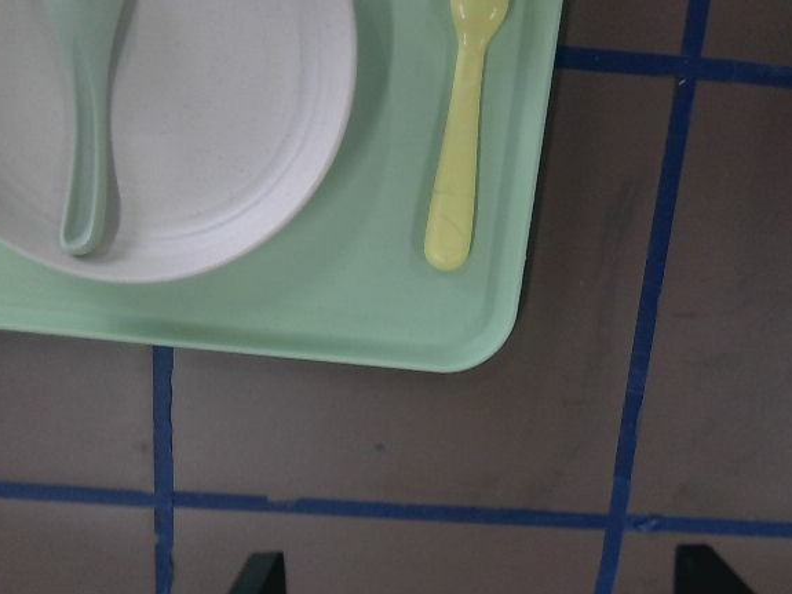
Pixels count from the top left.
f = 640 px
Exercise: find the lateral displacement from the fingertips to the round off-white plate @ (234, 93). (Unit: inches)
left by 4.0
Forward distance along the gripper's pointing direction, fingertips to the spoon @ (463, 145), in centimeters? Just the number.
15.0
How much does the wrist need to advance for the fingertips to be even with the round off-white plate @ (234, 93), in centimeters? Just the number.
14.5
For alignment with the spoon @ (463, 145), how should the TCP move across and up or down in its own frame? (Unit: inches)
right by 0.1 and up by 5.1
